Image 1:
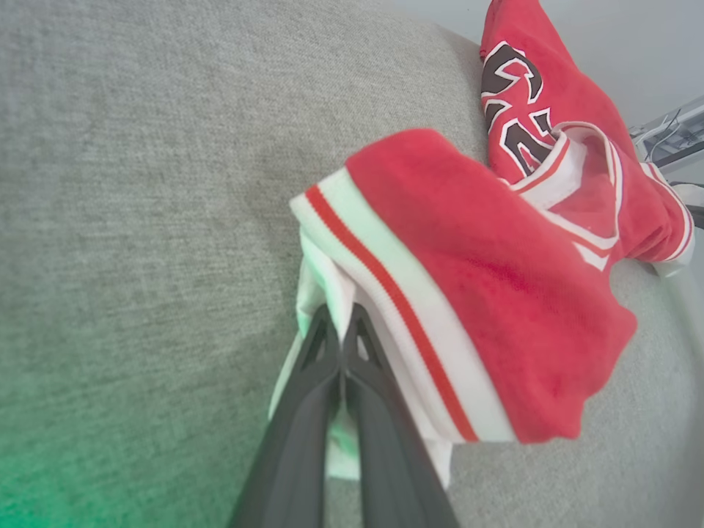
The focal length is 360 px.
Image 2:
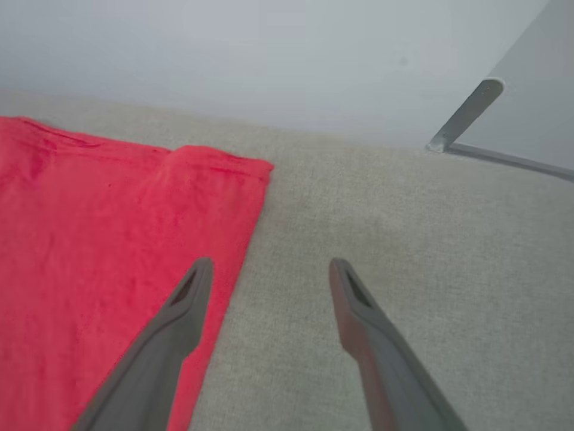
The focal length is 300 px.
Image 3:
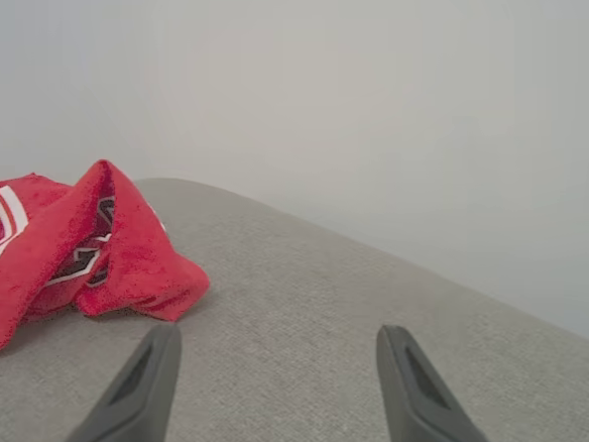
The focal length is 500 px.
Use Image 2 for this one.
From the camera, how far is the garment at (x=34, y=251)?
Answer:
22.2 centimetres or so.
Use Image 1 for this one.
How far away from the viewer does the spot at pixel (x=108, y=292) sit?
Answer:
Roughly 8.9 centimetres.
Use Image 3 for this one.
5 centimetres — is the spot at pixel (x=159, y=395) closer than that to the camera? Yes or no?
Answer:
No
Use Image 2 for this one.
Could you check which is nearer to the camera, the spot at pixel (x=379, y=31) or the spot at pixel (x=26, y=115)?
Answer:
That's the spot at pixel (x=26, y=115).
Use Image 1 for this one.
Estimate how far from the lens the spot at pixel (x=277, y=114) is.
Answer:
13.1 centimetres from the camera.
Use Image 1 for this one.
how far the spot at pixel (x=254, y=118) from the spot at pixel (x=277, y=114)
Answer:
The distance is about 1.0 centimetres.
